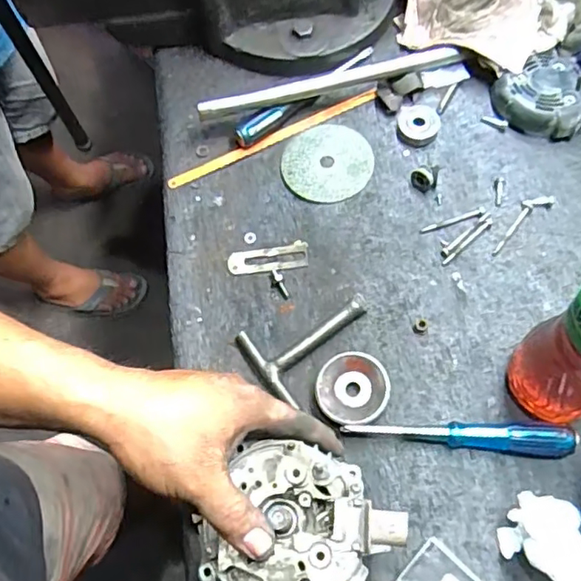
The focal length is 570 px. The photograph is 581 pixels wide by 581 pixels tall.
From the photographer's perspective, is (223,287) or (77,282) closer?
(223,287)

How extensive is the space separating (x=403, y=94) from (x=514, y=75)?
0.401 feet

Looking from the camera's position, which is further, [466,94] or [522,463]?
[466,94]

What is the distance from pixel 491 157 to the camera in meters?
0.63

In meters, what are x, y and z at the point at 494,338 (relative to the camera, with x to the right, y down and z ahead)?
(0.198, 0.046, 0.553)

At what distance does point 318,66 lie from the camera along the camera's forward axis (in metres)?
0.68

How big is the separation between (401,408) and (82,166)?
1.23 meters

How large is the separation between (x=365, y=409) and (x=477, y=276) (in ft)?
0.60

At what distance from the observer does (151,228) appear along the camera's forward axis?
5.154 feet

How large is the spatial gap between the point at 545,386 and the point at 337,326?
0.19 meters

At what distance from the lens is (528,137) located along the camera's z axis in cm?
64.6

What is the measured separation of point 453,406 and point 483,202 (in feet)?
0.74

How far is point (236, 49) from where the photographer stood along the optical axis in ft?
2.21

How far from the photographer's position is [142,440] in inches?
13.72

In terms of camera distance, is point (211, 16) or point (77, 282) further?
point (77, 282)

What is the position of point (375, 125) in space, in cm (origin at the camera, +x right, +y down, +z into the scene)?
(9.7, -18.9, 65.6)

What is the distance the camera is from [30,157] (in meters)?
1.32

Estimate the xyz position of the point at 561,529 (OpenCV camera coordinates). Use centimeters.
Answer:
(21.1, 18.6, 44.5)

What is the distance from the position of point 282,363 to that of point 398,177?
0.804 feet

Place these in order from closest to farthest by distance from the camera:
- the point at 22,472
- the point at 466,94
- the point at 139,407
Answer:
1. the point at 139,407
2. the point at 22,472
3. the point at 466,94

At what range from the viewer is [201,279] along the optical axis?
60.4cm

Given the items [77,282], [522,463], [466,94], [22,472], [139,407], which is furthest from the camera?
[77,282]

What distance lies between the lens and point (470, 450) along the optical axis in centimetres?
50.9
